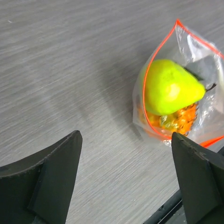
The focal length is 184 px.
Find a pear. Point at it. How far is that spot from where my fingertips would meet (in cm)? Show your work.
Where the fingertips would meet: pixel (127, 135), depth: about 14.9 cm
Pear: pixel (171, 86), depth: about 22.3 cm
Ahead = object depth - fingertip depth = 22.3 - 14.9 = 7.4 cm
Right of the fingertips: about 5.1 cm
Down from the fingertips: about -5.1 cm
Straight-line distance = sqrt(ahead^2 + right^2 + down^2) = sqrt(7.4^2 + 5.1^2 + (-5.1)^2) = 10.3 cm
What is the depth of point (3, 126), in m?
0.27
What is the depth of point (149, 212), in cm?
38.7
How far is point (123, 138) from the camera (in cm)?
35.7
